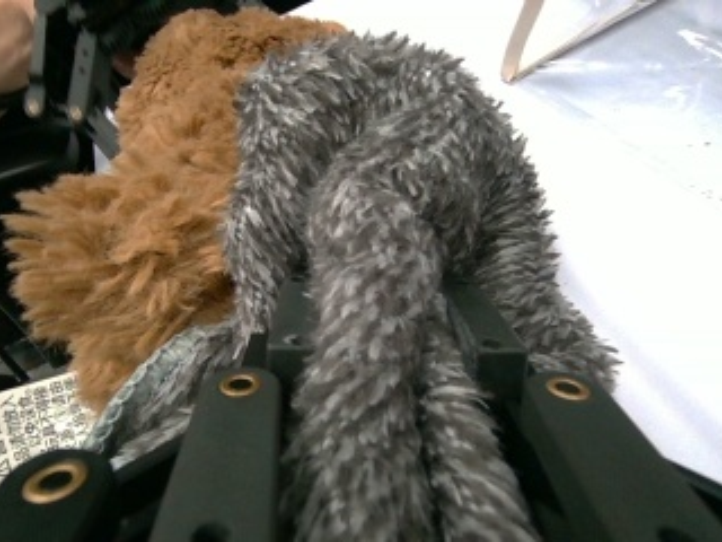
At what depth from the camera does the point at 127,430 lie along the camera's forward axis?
91mm

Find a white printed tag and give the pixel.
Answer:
(19, 430)

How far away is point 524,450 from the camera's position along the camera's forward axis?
70 mm

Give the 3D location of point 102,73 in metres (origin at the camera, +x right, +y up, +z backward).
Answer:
(-0.136, 0.104, -0.248)

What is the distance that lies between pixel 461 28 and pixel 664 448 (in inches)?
13.45

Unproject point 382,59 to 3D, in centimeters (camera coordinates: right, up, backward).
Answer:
(0.5, 4.9, -11.5)

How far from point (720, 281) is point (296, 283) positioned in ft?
0.637

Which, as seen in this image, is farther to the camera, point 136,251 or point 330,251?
point 136,251

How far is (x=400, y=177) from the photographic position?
0.089m

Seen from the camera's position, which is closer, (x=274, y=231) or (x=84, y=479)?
(x=84, y=479)

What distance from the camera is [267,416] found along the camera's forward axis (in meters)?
0.064

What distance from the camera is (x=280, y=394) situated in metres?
0.069

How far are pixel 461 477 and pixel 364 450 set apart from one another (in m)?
0.013

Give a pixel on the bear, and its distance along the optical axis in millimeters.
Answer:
(141,247), 124 millimeters

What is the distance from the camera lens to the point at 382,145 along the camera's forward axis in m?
0.094

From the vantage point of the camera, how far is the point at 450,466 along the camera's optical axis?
6.3 centimetres

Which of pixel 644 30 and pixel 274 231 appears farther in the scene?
pixel 644 30

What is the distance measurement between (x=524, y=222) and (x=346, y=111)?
4.6cm

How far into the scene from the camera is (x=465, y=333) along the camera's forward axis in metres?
0.083
